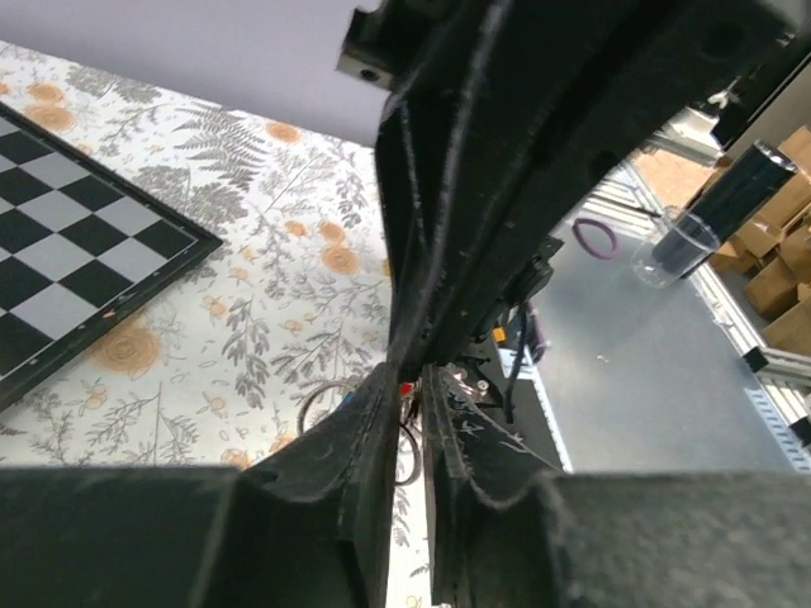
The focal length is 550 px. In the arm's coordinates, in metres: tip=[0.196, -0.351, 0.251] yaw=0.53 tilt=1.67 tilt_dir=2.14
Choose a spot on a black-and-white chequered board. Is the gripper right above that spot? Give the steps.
Black-and-white chequered board: at (27, 246)
Spot straight below the gripper: (407, 378)
Offset right in the picture ≈ -0.214 m
Offset up in the picture ≈ 0.213 m
Picture right, in the arm's axes = (cos(yaw), sin(yaw)) = (cos(0.53), sin(0.53)) = (0.863, 0.506)
Picture up, in the arm's axes = (-sin(yaw), cos(yaw)) = (-0.506, 0.863)
Move = offset right × picture right + offset up × picture up = -0.214 × (0.863, 0.506) + 0.213 × (-0.506, 0.863) = (-0.292, 0.076) m
Target = tip + move = (0.196, -0.351) + (-0.292, 0.076) = (-0.096, -0.275) m
Length of the move = √((-0.292)² + 0.076²) = 0.302 m
Lined up (within 0.02 m)? 0.302 ≥ 0.02, so no
